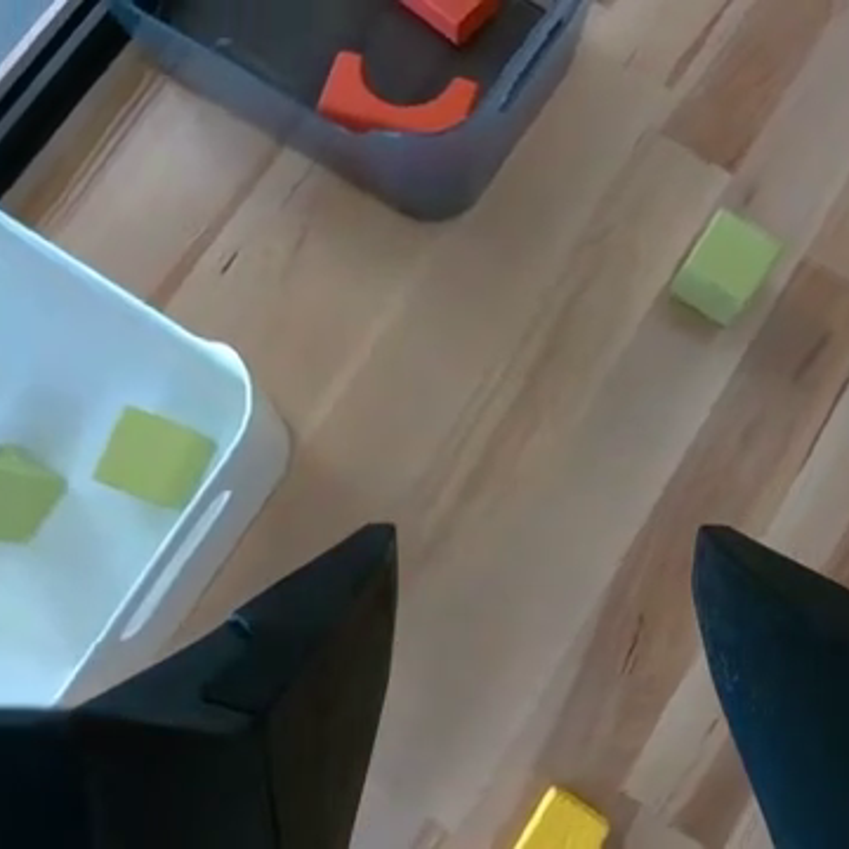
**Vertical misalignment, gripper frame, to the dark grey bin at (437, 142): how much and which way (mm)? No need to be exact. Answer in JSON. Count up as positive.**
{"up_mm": 59}

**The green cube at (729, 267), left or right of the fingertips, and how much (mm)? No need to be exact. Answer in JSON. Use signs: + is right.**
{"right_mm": 85}

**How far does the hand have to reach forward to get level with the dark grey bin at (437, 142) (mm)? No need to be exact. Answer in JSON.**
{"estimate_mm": 189}

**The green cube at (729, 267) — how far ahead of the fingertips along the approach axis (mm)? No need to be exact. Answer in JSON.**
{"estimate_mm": 210}

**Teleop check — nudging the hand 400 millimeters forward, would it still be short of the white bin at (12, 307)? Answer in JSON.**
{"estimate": false}

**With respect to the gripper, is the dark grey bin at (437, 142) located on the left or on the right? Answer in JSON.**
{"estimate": "left"}

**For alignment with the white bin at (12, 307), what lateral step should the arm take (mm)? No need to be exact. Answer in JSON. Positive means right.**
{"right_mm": -217}

